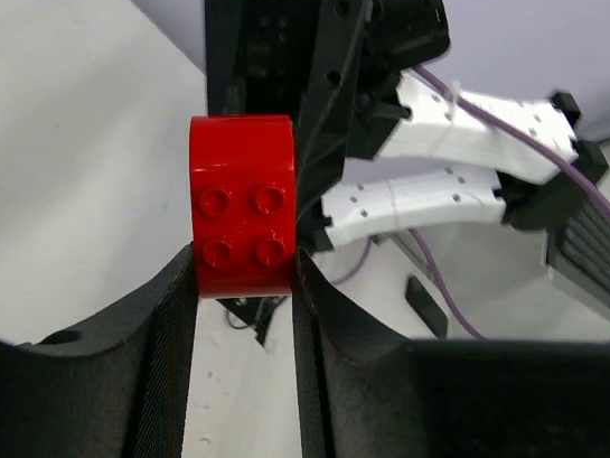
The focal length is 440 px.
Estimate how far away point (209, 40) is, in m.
0.218
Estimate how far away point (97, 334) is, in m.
0.076
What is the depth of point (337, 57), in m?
0.207
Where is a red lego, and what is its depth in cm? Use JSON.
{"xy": [241, 153], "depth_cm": 12.5}
